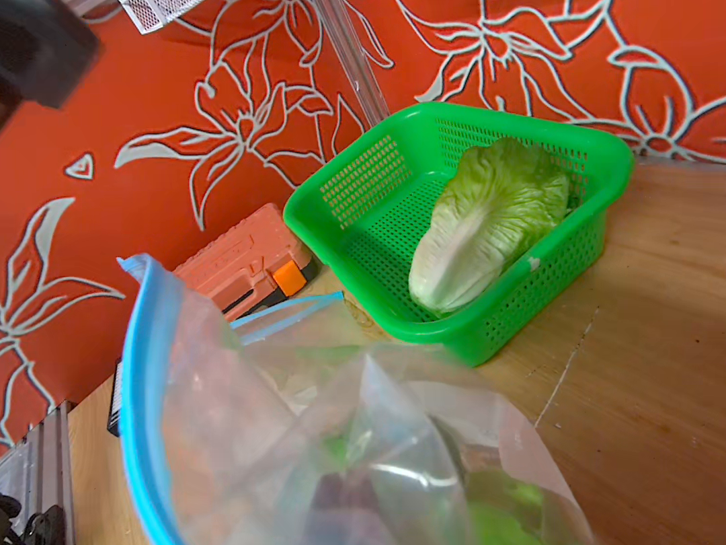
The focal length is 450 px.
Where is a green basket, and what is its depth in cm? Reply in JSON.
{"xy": [511, 323], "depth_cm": 40.2}
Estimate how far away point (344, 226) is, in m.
0.68
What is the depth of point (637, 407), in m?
0.33
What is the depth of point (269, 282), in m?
0.62
